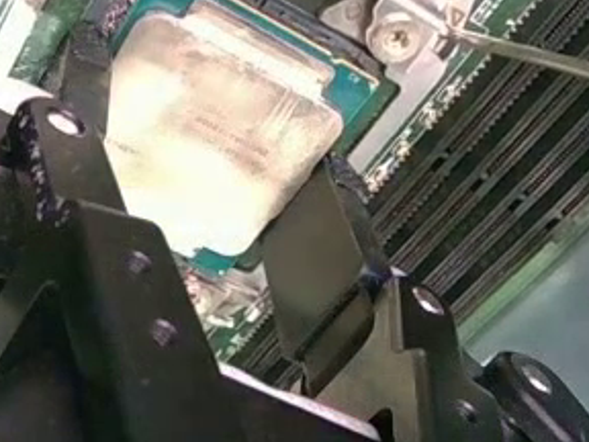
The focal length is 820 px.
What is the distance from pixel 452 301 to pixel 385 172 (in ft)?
0.130

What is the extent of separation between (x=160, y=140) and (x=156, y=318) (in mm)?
69

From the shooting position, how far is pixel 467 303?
193mm

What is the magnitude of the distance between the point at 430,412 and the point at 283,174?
65mm

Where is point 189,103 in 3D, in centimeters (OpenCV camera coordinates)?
(-1.8, -2.0, 14.0)

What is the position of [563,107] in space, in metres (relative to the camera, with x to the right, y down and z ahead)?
(0.050, -0.022, 0.164)

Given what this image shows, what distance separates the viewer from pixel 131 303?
0.079m

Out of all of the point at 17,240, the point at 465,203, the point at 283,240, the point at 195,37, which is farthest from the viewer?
the point at 465,203

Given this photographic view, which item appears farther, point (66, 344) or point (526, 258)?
point (526, 258)

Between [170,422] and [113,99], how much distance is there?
0.268 feet

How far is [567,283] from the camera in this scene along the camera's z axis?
7.41 inches

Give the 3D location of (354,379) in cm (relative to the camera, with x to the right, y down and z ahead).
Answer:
(0.8, 2.2, 11.6)

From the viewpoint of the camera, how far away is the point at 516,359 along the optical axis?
125 mm

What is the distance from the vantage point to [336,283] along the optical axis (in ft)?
0.439

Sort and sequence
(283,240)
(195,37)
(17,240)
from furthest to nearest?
(283,240)
(195,37)
(17,240)

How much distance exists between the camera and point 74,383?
0.074 metres

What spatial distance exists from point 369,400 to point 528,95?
80 millimetres

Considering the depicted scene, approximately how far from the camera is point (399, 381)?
0.343ft

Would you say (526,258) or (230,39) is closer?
(230,39)

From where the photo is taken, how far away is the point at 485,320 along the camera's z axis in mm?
197

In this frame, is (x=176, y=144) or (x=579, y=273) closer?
(x=176, y=144)

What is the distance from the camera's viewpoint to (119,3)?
0.134 meters
